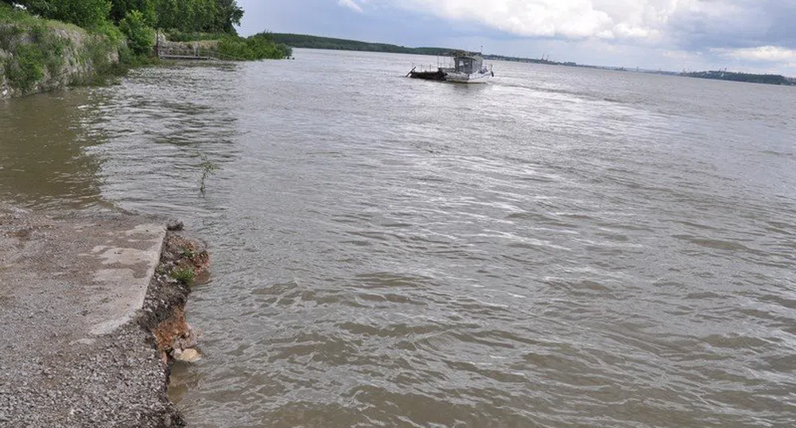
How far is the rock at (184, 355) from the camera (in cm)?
591.4
